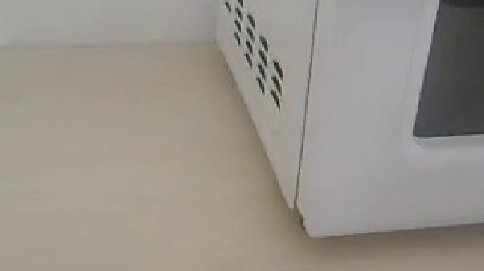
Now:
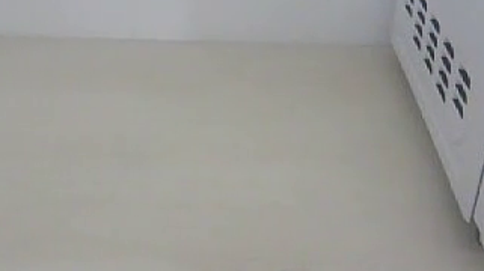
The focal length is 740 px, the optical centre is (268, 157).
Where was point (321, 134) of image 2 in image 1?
[149, 135]
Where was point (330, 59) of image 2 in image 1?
[157, 58]
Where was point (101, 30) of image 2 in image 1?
out of view
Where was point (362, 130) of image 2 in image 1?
[190, 127]
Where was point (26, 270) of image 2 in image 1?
out of view
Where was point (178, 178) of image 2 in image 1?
out of view
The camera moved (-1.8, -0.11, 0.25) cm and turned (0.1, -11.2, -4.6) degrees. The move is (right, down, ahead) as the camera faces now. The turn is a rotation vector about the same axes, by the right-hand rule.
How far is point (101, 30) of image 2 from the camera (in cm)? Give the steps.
Same point in image 1: out of view, so can't triangulate
Estimated depth ≈ 66.2 cm
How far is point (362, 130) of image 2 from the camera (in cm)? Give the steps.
Same point in image 1: (190, 127)
Lens distortion: small
Corrected for the turn = (190, 127) rotated by (-0.1, 11.2, 4.6) degrees = (338, 128)
Shift in x = 338 − 362 = -24 px
Pixels from centre = 338 − 268 = 70 px
Depth = (focal length × move right − pixels from centre × move ahead) / shift = (740 × (-1.8) − 70 × 0.25) / (-24) = (-1332 − 17.5) / (-24) = -1349.5 / (-24) = 56.2 cm
